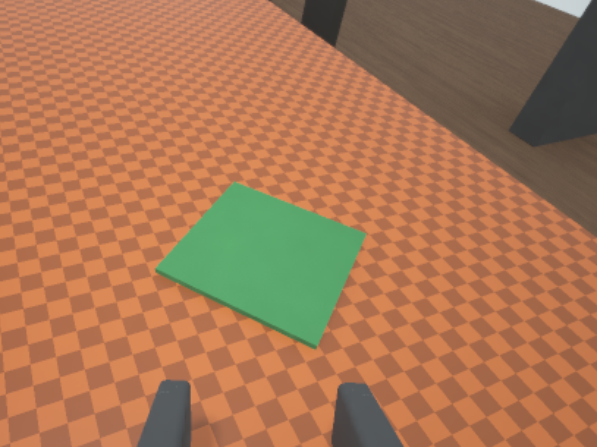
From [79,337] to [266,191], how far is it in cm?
12.6

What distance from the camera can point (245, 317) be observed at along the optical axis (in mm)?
169

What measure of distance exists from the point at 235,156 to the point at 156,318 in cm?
12.5

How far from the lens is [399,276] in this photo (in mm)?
206

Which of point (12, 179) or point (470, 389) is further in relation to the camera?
point (12, 179)

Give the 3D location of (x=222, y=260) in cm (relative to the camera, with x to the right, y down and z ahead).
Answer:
(-3.5, 1.7, 18.6)

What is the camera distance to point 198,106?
0.955 feet

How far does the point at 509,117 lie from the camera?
2.451 m

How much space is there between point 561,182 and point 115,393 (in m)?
2.239

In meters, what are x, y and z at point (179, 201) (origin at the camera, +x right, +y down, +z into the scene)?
(-0.063, -0.011, 0.214)

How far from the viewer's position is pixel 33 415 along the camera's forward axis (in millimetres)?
121

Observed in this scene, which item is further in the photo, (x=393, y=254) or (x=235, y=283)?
(x=393, y=254)

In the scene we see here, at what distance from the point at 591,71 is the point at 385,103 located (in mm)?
2083

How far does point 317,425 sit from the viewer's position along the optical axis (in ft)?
0.467

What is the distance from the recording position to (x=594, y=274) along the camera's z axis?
23.7 cm

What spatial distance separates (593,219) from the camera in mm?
1858
